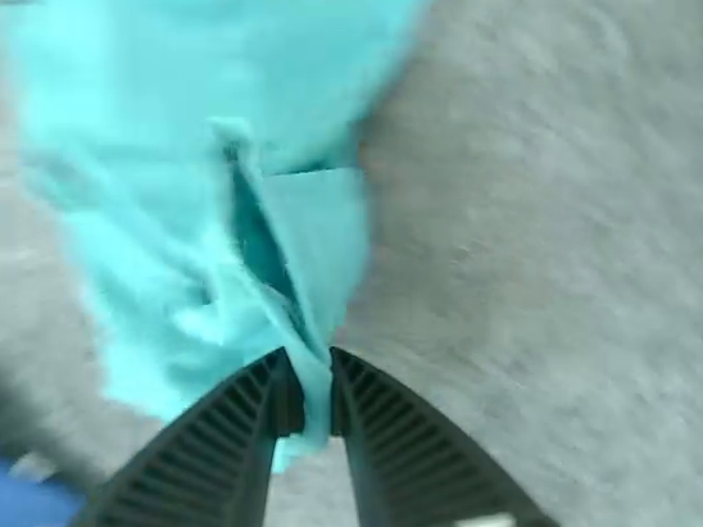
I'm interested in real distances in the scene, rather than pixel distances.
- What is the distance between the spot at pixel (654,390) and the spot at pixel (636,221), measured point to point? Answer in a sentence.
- I get 0.065 m.
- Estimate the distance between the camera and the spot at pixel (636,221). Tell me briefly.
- Depth: 0.222 m.
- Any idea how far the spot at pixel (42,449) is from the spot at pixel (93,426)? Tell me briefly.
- roughly 0.027 m
